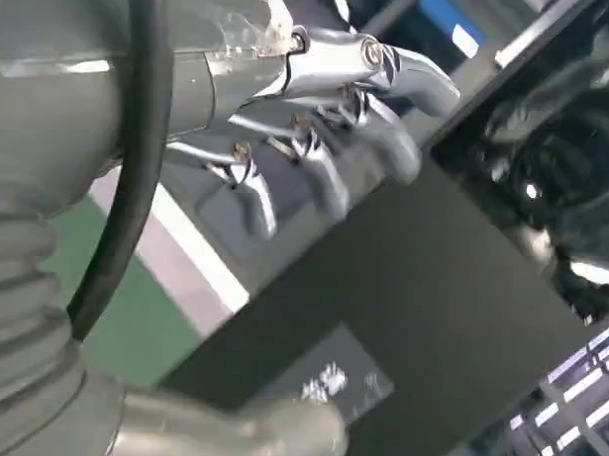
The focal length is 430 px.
Please report the distance between the lens and the point at [366, 246]. A rough figure will do.
27 cm

Can you tell how far the point at [396, 371] is from the camera? A rough figure will do.
26 cm

Let me know the depth of the point at [552, 336]. A rough figure will do.
23 cm

Now find how far the point at [476, 251] is from the point at [471, 370]. A rough figure will do.
7 cm

